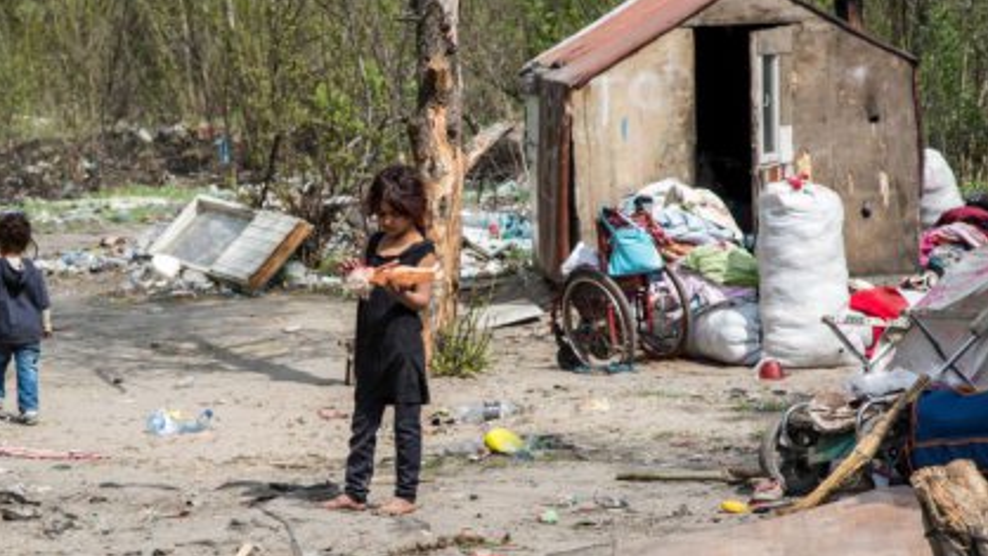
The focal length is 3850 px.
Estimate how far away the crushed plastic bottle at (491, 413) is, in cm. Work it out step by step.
Endpoints: (454, 418), (519, 406)
Physical span ≈ 34.6 cm
Apparent span = √((519 - 454)² + (418 - 406)²) = 66 px
Depth = focal length · physical span / apparent span = 3850 · 34.6 / 66 = 2018.3 cm
